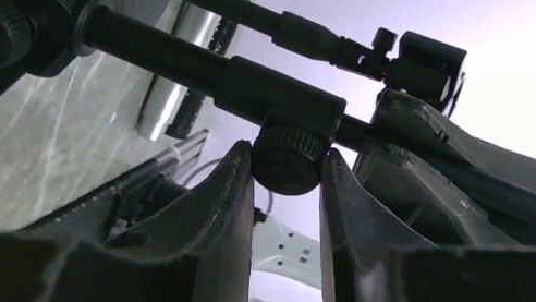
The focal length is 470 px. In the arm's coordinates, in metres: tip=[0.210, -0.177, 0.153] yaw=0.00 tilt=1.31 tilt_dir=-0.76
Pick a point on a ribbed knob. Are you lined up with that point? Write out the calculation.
Ribbed knob: at (289, 154)
Where the gripper would land, going straight down: (291, 151)
Offset right in the image ≈ 0.002 m
Offset up in the image ≈ 0.018 m
Image right, in the arm's axes = (cos(yaw), sin(yaw)) = (cos(0.00), sin(0.00)) = (1.000, 0.000)
Image up, in the arm's axes = (-sin(yaw), cos(yaw)) = (0.000, 1.000)
Move = offset right * image right + offset up * image up = 0.002 * (1.000, 0.000) + 0.018 * (0.000, 1.000) = (0.002, 0.018) m
Target = tip + move = (0.210, -0.177) + (0.002, 0.018) = (0.212, -0.159) m
Distance to move = sqrt(0.002^2 + 0.018^2) = 0.018 m
Lined up (within 0.02 m)? 0.018 < 0.02, so yes
